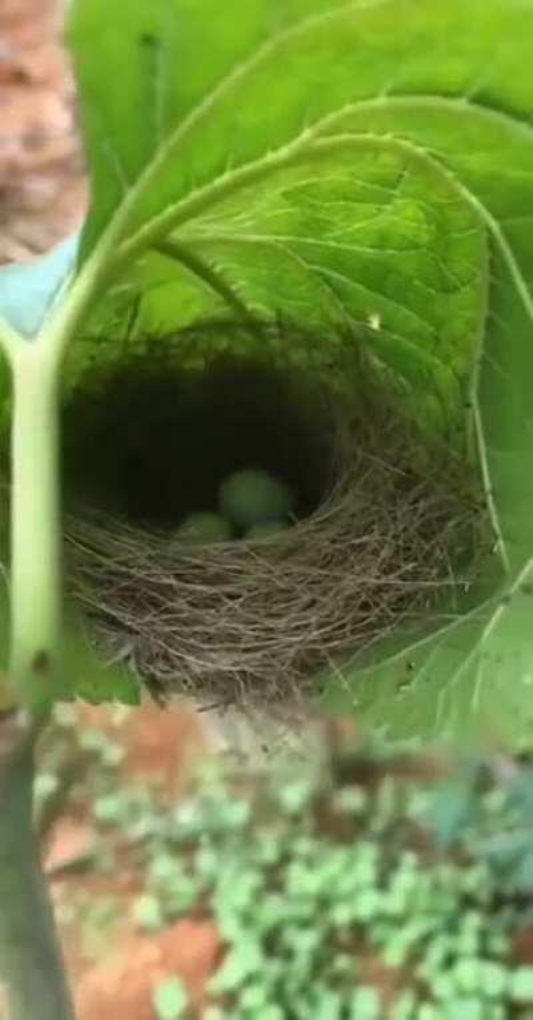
- line length the pale green egg near (253, 498) to the plant stem near (36, 529): 117 mm
- line length the spot at (93, 83) to the spot at (505, 547): 126 mm
- line length the spot at (348, 65) to the spot at (385, 349): 95 mm
- the plant stem near (36, 529) depth from viewpoint: 384 mm
- the pale green egg near (253, 498) camera distance: 497 mm
- the spot at (505, 547) z distance from camera: 461 mm
- the spot at (385, 349) farther than the spot at (93, 83) by: 83 mm
- depth at the spot at (348, 65): 385 mm
